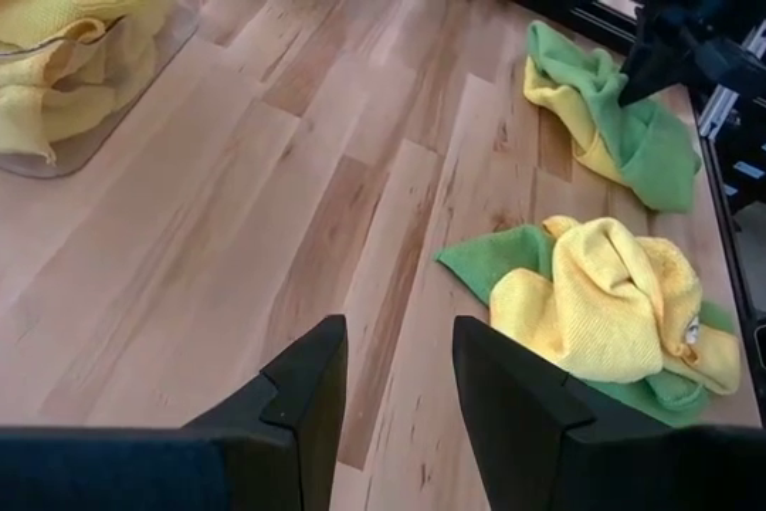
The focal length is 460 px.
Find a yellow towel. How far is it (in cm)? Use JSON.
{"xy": [604, 320], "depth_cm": 30.5}
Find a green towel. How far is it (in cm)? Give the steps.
Pixel: (641, 132)
Edge pixels: (565, 37), (691, 201)
Apparent span = sqrt((691 - 565)**2 + (201 - 37)**2) = 207 px
True span ~ 22.9 cm
Distance from the camera = focal length * true span / apparent span = 460 * 22.9 / 207 = 50.9 cm
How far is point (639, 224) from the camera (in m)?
0.463
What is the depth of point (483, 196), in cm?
41.8
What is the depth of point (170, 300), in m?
0.290
